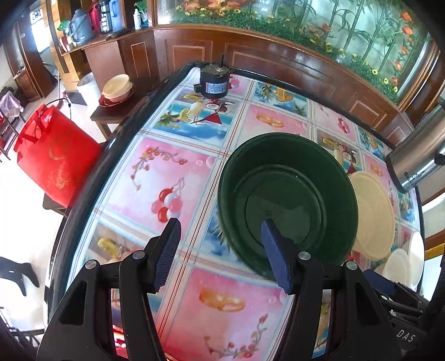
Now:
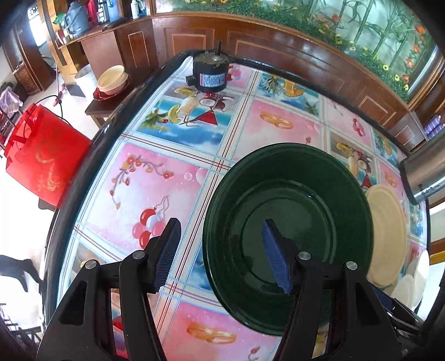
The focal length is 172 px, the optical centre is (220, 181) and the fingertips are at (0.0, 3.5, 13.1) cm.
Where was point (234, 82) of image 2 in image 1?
[234, 90]
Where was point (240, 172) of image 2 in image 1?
[238, 158]
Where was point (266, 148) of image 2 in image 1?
[260, 136]
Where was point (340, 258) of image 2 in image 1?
[330, 234]
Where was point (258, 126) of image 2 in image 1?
[255, 124]
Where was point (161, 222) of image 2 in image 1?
[177, 200]
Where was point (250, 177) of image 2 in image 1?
[249, 162]
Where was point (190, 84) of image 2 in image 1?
[197, 91]
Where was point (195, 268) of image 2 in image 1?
[207, 236]
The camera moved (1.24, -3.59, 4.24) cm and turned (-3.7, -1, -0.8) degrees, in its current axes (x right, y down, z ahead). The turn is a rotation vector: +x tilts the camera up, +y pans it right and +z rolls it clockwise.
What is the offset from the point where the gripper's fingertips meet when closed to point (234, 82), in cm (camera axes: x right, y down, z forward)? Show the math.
Match in image 1: (234, 90)
Lens distortion: too large to triangulate
Depth ≈ 27.1 cm
Right of the camera ≈ 2.5 cm
Down from the camera ≈ -17.9 cm
From the fingertips = (right, down, depth) - fingertips = (2.5, -17.9, 27.1) - (0.0, 3.5, 13.1) = (2.5, -21.4, 14.0) cm
Would the fingertips close on that exact spot? no
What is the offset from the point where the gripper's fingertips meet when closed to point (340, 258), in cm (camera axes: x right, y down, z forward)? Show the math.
Match in image 1: (330, 234)
Lens distortion: too large to triangulate
Depth ≈ 14.6 cm
Right of the camera ≈ 13.7 cm
Down from the camera ≈ 8.7 cm
From the fingertips = (right, down, depth) - fingertips = (13.7, 8.7, 14.6) - (0.0, 3.5, 13.1) = (13.7, 5.2, 1.5) cm
Would the fingertips close on that exact spot? no
